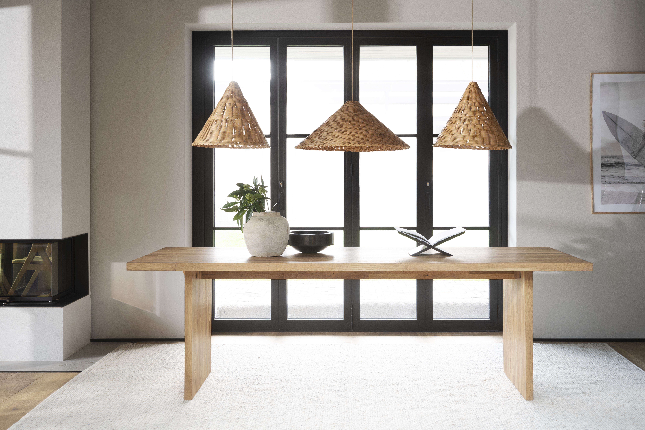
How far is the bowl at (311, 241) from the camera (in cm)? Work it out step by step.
Edges: (288, 242), (334, 242)
Physical size ≈ 27.0 cm
Size in the image = 334 - 288 = 46 px
Focal length ≈ 790 px
Depth = focal length · physical size / size in the image = 790 · 27.0 / 46 = 463.7 cm
